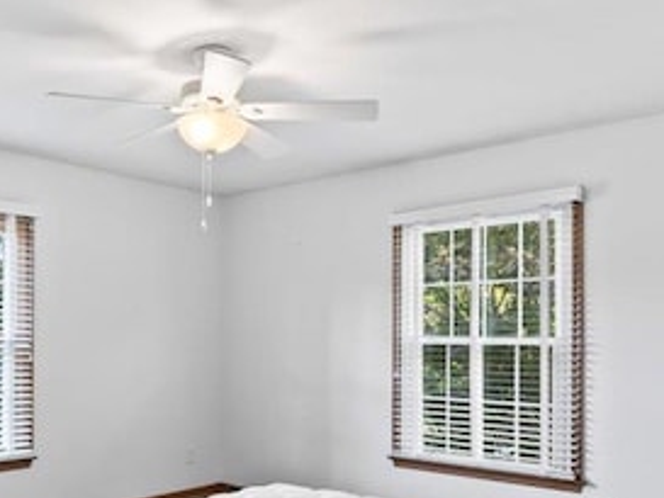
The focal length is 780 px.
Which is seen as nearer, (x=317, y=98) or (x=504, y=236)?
(x=317, y=98)

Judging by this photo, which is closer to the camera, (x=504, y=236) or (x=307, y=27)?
(x=307, y=27)

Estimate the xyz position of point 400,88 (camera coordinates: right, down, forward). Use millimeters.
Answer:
(287, -732, 3903)

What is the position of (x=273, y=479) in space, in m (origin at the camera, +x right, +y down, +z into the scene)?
(-0.45, 1.77, 5.79)

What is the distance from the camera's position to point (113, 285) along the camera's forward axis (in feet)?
17.6

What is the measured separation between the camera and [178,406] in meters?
5.78

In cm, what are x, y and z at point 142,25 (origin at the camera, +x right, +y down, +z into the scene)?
(-72, -82, 294)

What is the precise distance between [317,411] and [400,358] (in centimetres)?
79

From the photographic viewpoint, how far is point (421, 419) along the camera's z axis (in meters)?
5.17

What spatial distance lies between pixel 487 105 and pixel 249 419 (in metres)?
3.04

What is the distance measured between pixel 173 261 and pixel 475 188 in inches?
88.2

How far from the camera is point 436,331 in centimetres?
519

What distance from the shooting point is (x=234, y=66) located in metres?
3.19

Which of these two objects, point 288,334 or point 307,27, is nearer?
point 307,27

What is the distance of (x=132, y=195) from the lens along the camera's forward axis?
5.56 m

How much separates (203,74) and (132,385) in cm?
292

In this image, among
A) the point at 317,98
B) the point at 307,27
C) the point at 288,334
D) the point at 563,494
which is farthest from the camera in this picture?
the point at 288,334

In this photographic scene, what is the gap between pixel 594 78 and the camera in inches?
154

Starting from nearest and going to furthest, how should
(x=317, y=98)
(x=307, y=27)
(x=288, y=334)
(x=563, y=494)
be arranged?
(x=307, y=27)
(x=317, y=98)
(x=563, y=494)
(x=288, y=334)

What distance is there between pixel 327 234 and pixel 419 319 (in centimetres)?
94

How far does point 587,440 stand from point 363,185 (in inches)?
86.0

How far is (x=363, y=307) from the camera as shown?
549 centimetres

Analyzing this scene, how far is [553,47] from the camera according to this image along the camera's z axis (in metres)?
3.49
